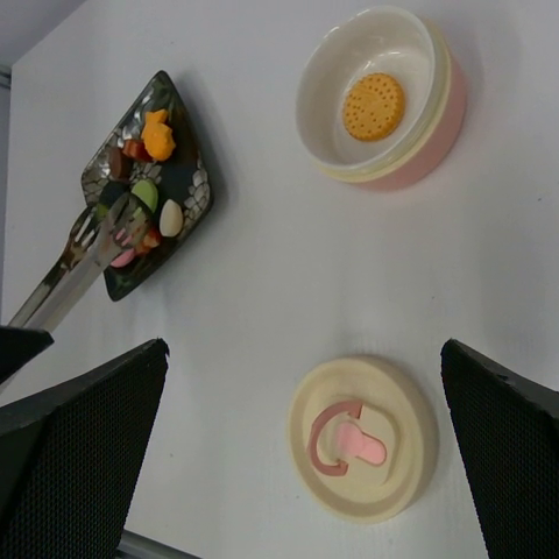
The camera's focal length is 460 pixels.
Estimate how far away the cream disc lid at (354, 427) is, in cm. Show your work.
Physical size ≈ 11.2 cm
Endpoints: (314, 369), (408, 505)
Size in pixels = sqrt((408 - 314)^2 + (505 - 369)^2) = 165 px
Depth = focal length * physical size / size in pixels = 460 * 11.2 / 165 = 31.2 cm
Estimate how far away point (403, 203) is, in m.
0.333
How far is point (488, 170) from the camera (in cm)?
29.9
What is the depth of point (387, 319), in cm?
33.4
